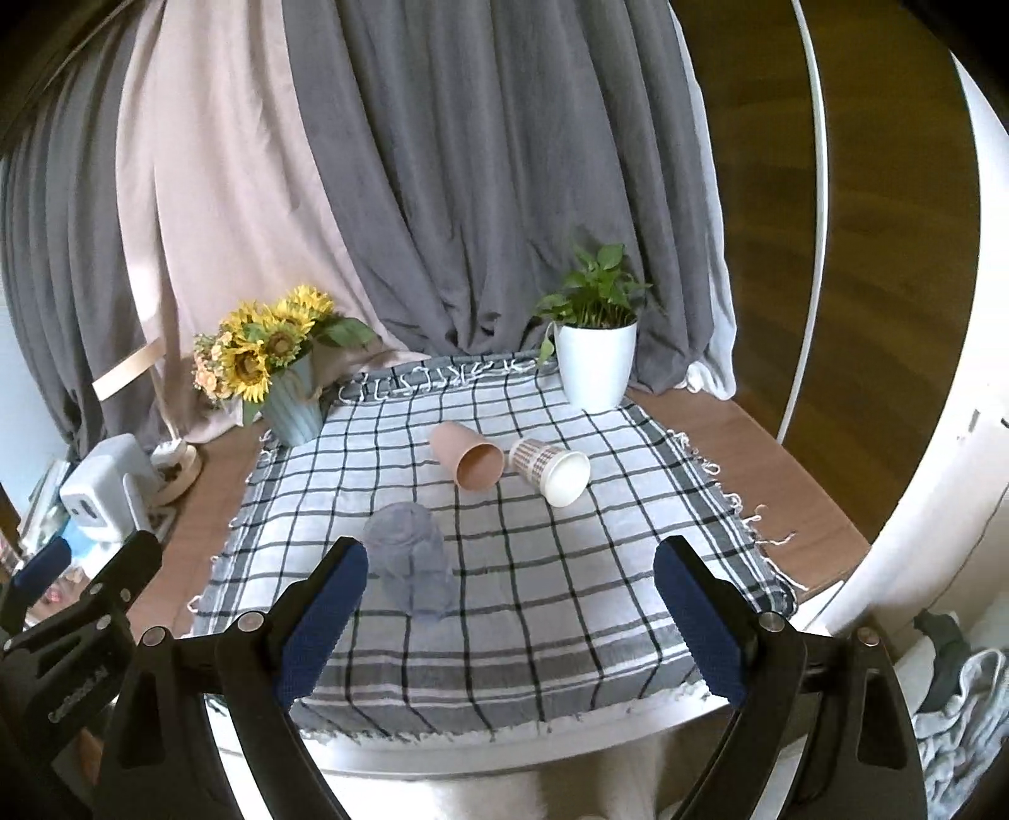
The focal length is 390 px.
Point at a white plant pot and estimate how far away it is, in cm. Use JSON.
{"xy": [593, 360], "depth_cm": 60.6}
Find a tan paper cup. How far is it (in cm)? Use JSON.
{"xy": [474, 462], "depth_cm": 54.1}
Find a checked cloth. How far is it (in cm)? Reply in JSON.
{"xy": [559, 624], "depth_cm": 35.4}
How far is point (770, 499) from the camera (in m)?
0.46
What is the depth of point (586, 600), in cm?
37.3
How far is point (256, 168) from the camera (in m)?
0.47
